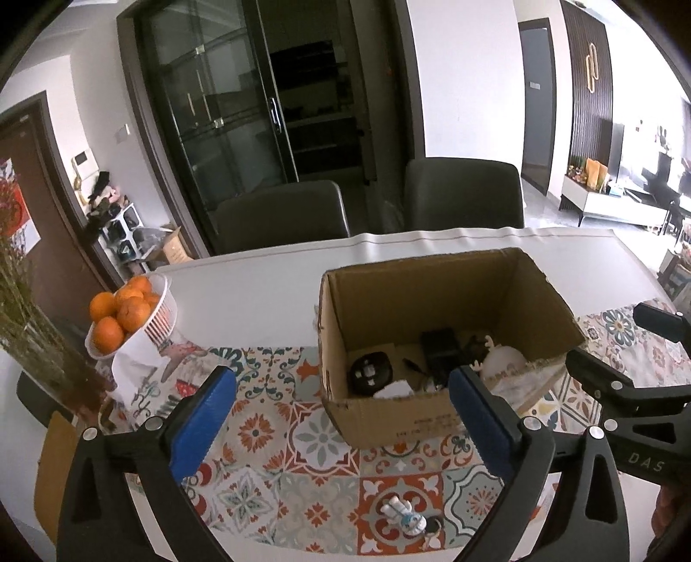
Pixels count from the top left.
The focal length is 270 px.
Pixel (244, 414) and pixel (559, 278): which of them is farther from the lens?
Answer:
pixel (559, 278)
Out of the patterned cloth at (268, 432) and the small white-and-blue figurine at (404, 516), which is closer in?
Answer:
small white-and-blue figurine
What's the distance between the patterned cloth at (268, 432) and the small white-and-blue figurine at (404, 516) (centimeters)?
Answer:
20
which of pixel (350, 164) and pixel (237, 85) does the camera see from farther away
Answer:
pixel (350, 164)
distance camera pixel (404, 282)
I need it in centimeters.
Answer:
29
